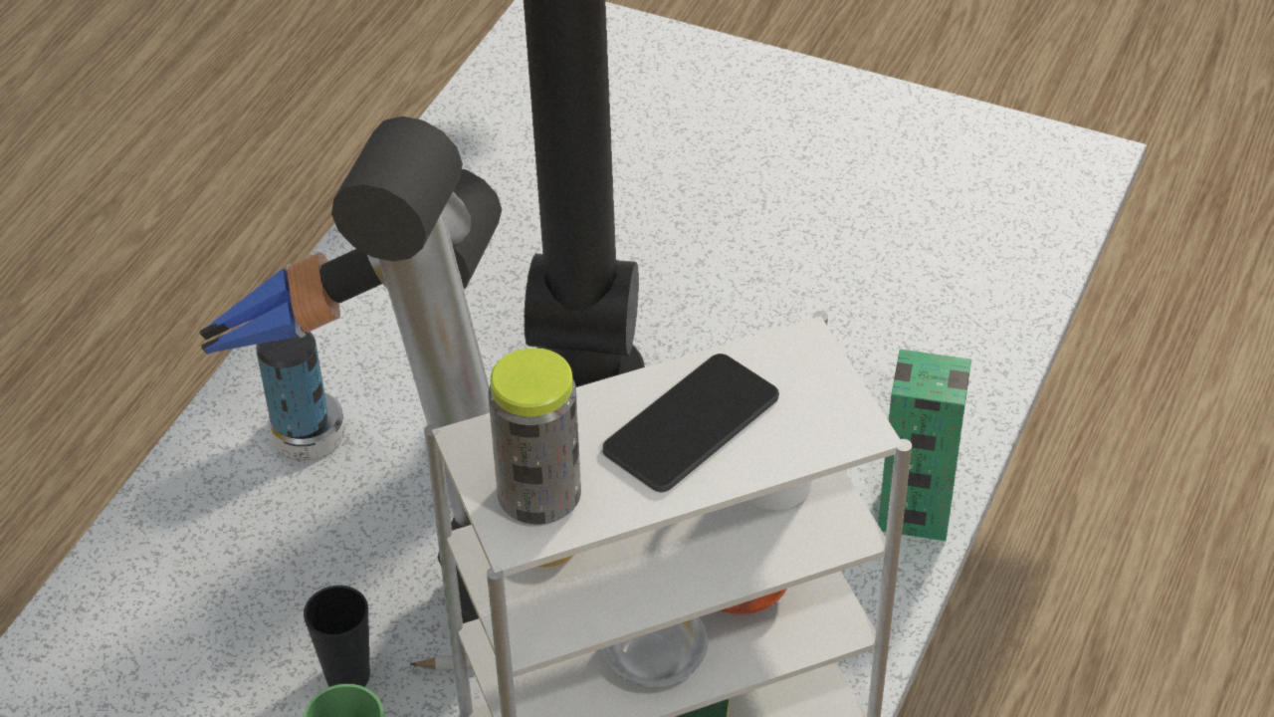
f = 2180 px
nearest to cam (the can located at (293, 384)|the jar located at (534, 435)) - the jar
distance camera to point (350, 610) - 2.24 m
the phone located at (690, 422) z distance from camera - 1.92 m
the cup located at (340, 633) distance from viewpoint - 2.18 m
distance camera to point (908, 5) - 4.20 m
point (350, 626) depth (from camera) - 2.26 m
